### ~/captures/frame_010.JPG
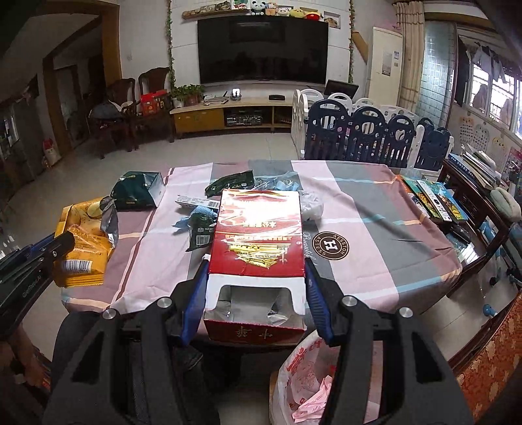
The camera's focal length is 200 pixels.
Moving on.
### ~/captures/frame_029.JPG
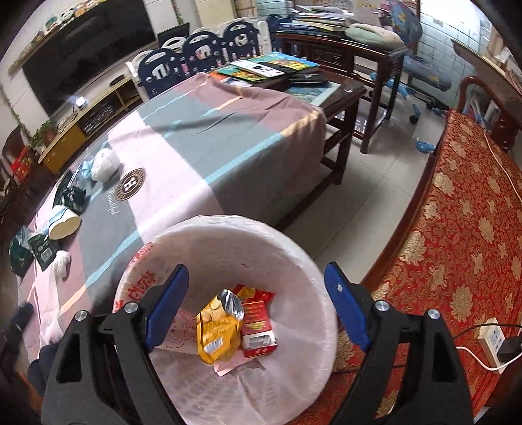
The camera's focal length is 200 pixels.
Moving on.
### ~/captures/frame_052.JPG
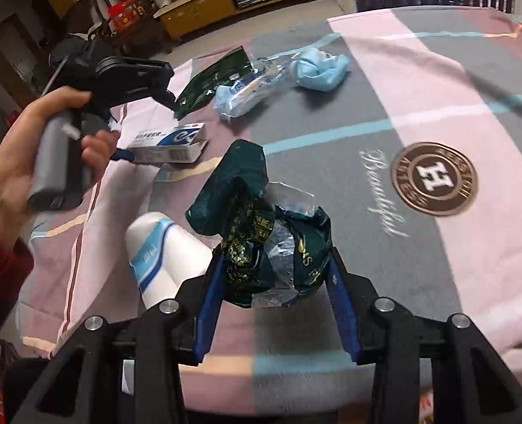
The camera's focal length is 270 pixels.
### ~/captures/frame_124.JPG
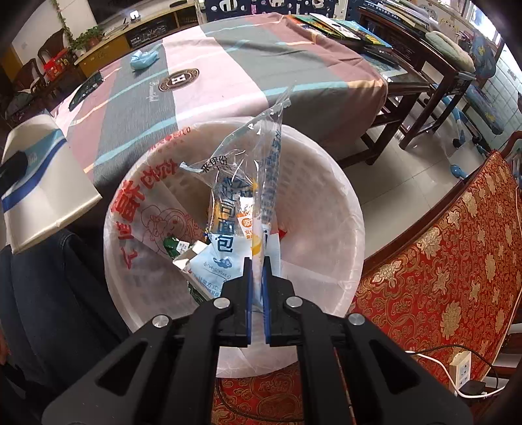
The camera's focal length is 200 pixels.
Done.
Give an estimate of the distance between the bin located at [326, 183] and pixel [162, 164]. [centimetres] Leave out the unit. 20.4
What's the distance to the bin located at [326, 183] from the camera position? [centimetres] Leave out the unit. 21.1
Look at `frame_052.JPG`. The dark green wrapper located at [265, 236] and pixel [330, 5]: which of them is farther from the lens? pixel [330, 5]
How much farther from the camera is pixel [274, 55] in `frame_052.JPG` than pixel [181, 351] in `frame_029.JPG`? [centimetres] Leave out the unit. 11.4
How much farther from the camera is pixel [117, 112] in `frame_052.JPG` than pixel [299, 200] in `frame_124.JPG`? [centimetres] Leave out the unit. 19.4
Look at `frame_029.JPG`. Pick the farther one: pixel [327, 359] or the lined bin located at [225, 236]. lined bin located at [225, 236]
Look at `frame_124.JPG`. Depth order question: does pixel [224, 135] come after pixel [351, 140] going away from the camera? No
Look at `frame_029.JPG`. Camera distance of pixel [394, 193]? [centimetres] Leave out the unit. 75.4
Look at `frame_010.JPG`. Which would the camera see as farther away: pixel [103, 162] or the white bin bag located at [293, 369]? pixel [103, 162]
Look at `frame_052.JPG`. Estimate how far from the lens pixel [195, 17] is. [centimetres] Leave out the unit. 169.9
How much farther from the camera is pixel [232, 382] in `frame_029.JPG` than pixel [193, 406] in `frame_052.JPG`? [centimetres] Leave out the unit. 8.1
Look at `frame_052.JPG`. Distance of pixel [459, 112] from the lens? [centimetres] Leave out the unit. 21.3
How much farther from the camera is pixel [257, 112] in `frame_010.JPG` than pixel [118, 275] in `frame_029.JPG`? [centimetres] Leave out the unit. 195.1
